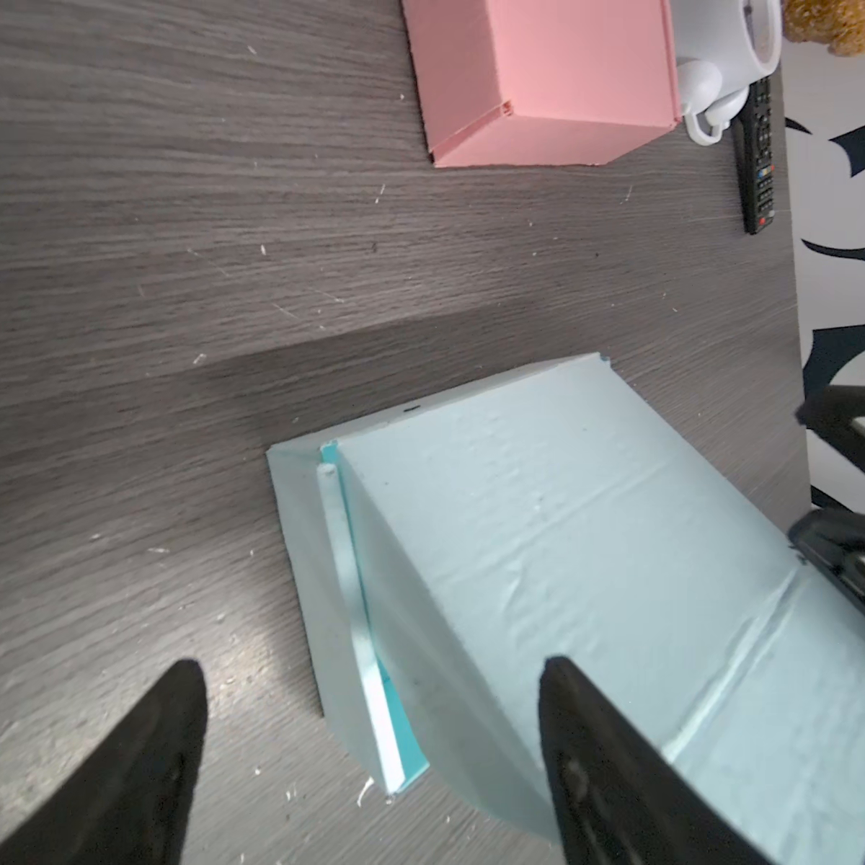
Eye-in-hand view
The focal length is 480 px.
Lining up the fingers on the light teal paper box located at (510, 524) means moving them 1.6 inches to the right and 0.1 inches up.
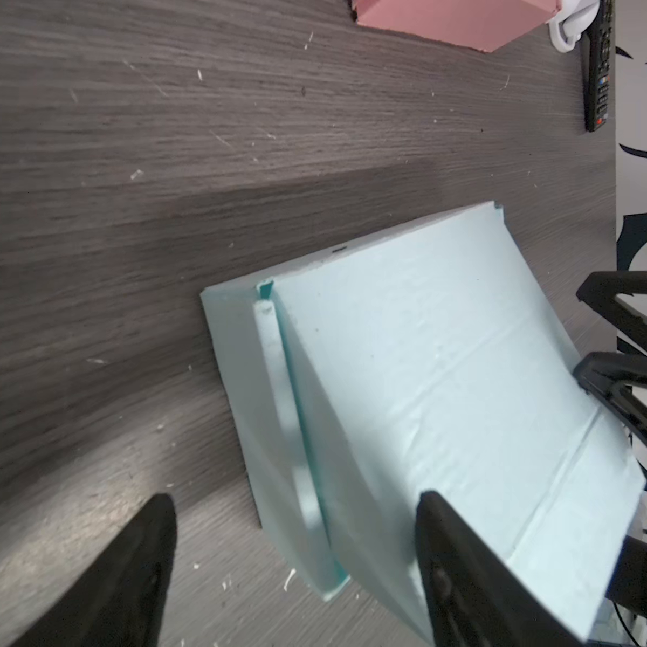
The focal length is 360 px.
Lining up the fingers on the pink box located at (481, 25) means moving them 4.5 inches to the right and 5.2 inches up.
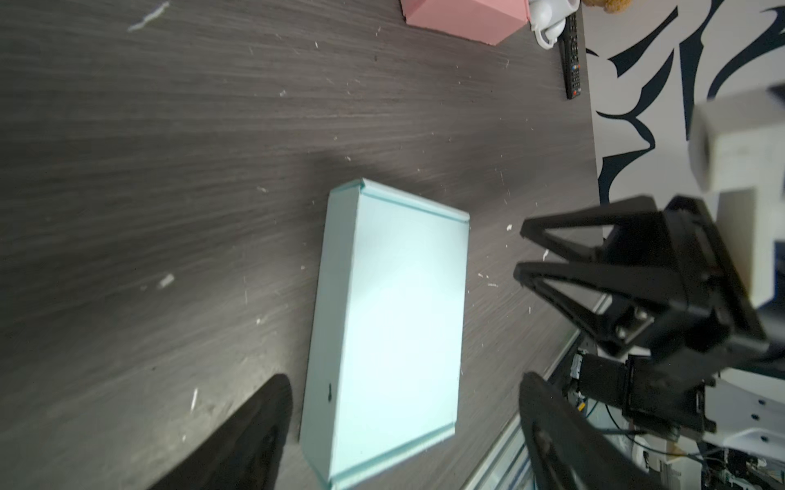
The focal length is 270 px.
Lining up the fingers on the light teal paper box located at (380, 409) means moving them 0.4 inches to the left and 2.5 inches down.
